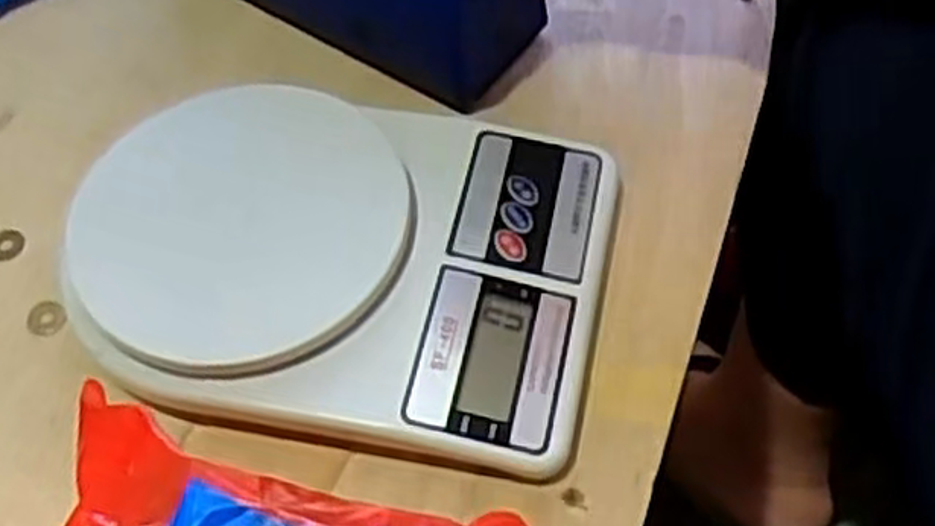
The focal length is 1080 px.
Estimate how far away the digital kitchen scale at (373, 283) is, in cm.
43.9
